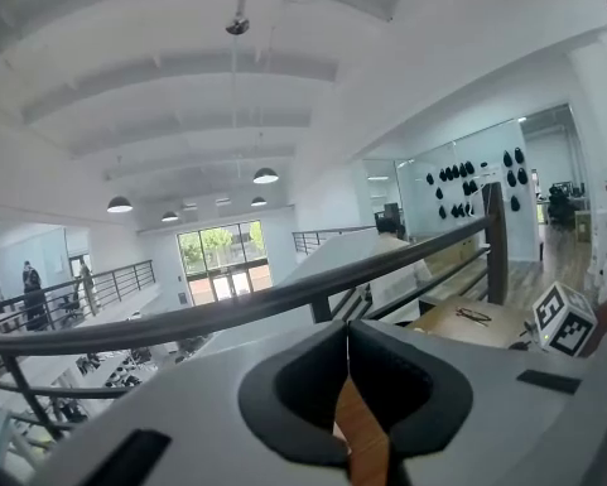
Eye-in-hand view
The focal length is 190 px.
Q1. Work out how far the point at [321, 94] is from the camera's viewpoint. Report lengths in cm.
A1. 316.5 cm

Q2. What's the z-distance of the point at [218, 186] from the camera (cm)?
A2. 566.8 cm

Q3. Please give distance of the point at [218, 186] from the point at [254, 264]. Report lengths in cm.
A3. 268.4 cm

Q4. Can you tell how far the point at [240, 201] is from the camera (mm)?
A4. 5926 mm

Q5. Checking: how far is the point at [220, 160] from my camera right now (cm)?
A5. 469.1 cm

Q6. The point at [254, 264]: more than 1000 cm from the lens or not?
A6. No

